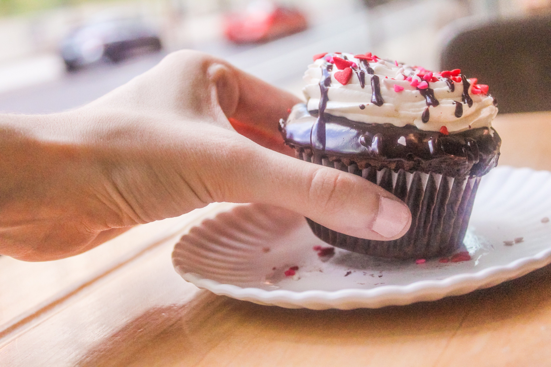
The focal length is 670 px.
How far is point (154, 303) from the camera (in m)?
0.227
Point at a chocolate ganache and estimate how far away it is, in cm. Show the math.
Position in the image: (389, 148)
Edges: (280, 128), (496, 158)
Span in pixels = sqrt((496 - 280)**2 + (158 - 128)**2) = 218 px
Physical span ~ 7.3 cm
Depth = focal length * physical span / span in pixels = 670 * 7.3 / 218 = 22.4 cm
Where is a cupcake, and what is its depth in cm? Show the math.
Position in the image: (399, 143)
Edges: (309, 66), (471, 208)
Span in pixels = sqrt((471 - 309)**2 + (208 - 66)**2) = 215 px
Physical span ~ 7.4 cm
Depth = focal length * physical span / span in pixels = 670 * 7.4 / 215 = 23.1 cm
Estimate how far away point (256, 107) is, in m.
0.308
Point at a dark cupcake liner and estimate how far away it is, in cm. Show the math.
Position in the image: (425, 207)
Edges: (307, 219), (469, 215)
Span in pixels = sqrt((469 - 307)**2 + (219 - 215)**2) = 162 px
Physical span ~ 5.7 cm
Depth = focal length * physical span / span in pixels = 670 * 5.7 / 162 = 23.6 cm
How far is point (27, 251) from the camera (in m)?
0.227
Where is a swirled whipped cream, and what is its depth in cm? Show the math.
Position in the image: (397, 94)
Edges: (304, 77), (496, 110)
Span in pixels = sqrt((496 - 304)**2 + (110 - 77)**2) = 195 px
Physical span ~ 6.7 cm
Depth = focal length * physical span / span in pixels = 670 * 6.7 / 195 = 23.0 cm
